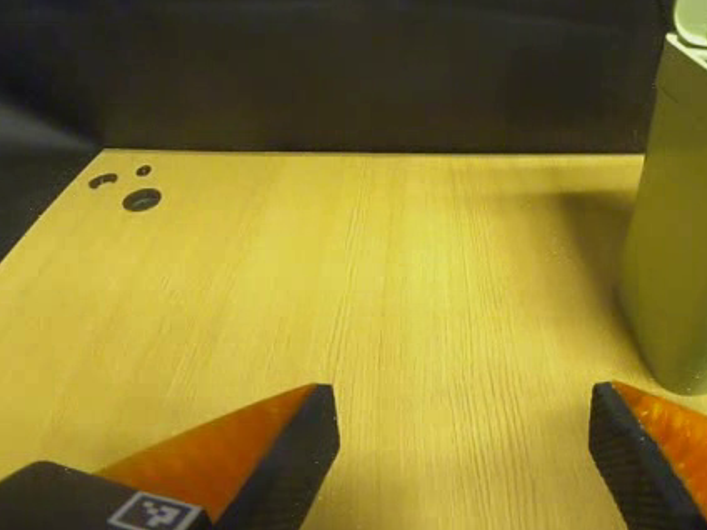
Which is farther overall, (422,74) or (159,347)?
(422,74)

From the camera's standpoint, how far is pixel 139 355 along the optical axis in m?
0.438

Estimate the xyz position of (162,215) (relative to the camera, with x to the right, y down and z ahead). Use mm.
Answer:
(-224, -55, 597)

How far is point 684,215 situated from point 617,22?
305mm

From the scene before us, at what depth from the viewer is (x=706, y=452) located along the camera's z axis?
0.325ft

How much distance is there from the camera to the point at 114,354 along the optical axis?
0.438 metres

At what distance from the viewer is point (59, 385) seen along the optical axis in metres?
0.406

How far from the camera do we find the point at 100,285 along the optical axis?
506mm

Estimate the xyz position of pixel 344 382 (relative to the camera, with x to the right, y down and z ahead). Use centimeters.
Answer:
(-1.0, 10.6, 41.4)

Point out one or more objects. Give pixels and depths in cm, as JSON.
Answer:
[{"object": "table", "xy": [387, 292], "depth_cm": 48.9}]

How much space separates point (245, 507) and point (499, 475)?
0.287m

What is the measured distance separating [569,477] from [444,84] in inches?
18.63

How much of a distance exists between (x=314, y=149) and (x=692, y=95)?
1.531 ft

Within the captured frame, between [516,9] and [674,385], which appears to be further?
[516,9]

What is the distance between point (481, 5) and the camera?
0.474 m

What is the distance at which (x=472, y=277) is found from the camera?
496 millimetres

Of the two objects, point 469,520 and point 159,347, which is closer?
point 469,520

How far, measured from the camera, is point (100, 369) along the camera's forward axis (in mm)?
424
